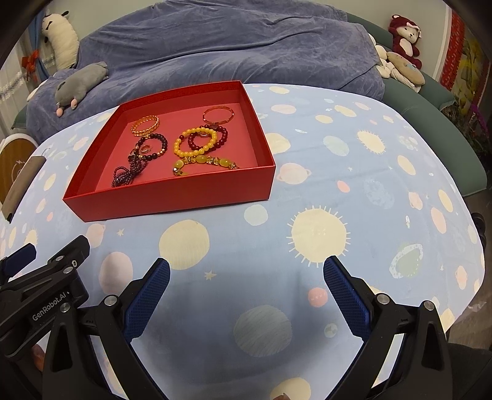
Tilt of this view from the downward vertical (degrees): 35
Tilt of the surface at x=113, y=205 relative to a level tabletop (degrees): 90
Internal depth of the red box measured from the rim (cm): 4.9
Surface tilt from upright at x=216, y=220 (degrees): 90
